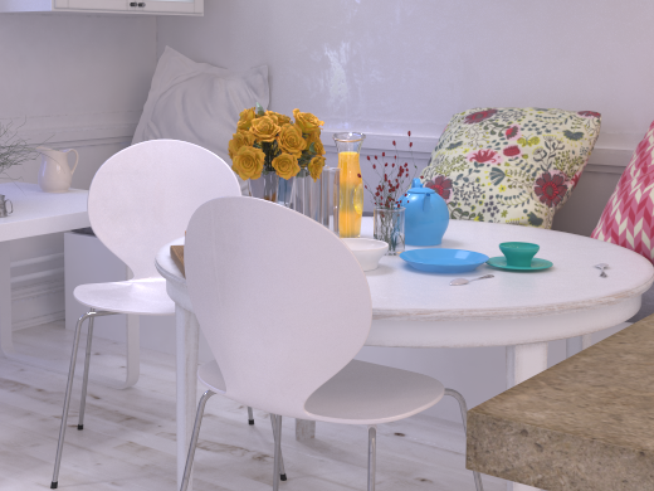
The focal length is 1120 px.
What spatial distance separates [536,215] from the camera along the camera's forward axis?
3.47m

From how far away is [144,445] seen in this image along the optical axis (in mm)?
3146

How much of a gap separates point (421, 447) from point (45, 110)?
7.11 feet

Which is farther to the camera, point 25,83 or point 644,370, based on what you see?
point 25,83

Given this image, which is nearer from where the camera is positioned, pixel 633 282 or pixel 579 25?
pixel 633 282

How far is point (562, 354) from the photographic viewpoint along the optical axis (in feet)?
10.4

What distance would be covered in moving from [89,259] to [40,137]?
557 mm

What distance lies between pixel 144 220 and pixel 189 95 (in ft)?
5.02

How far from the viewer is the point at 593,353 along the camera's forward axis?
3.33 feet

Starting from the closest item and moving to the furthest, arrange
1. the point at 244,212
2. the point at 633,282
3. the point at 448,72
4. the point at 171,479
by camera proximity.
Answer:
the point at 244,212 < the point at 633,282 < the point at 171,479 < the point at 448,72

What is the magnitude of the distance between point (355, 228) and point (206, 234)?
754 mm

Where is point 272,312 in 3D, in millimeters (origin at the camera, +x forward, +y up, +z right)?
(2019, -120, -99)

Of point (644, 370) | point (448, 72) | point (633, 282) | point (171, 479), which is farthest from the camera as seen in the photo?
point (448, 72)

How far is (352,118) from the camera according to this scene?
435 cm

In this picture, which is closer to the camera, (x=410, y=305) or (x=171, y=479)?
(x=410, y=305)

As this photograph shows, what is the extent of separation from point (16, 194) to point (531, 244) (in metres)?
1.87

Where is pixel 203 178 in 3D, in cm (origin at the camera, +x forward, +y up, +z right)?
(319, 19, -36)

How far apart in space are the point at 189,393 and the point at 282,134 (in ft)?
2.02

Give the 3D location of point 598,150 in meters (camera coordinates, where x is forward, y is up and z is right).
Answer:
(3.78, 0.32, 0.90)

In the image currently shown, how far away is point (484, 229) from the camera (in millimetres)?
2998

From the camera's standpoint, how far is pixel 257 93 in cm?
457

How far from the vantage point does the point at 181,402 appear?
2466 mm

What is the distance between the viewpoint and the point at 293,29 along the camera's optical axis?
14.6 ft
